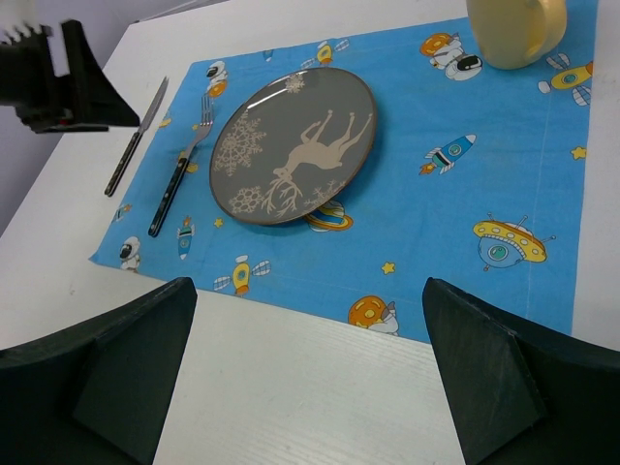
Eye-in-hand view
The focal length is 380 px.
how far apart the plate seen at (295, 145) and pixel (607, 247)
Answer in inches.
Approximately 12.0 in
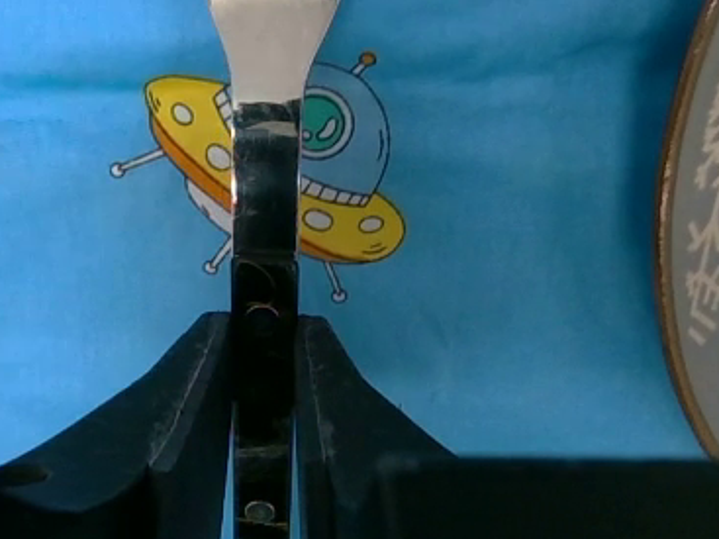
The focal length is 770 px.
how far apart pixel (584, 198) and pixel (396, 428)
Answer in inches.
Approximately 3.2 in
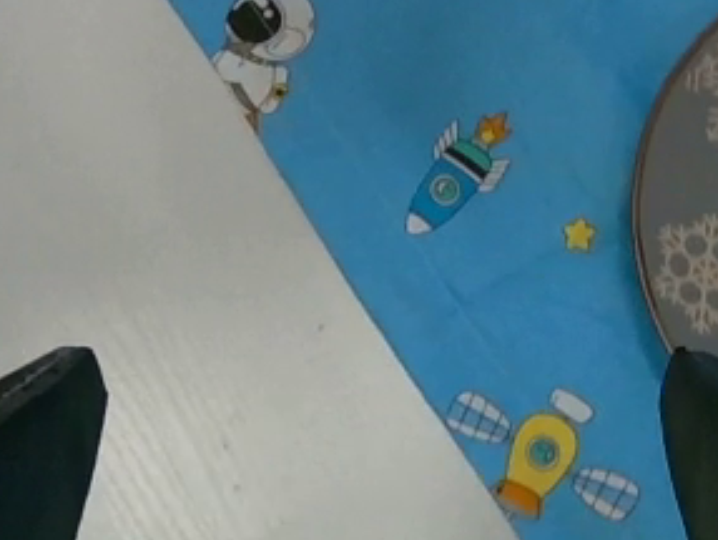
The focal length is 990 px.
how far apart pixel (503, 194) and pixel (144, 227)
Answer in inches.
Approximately 5.4 in
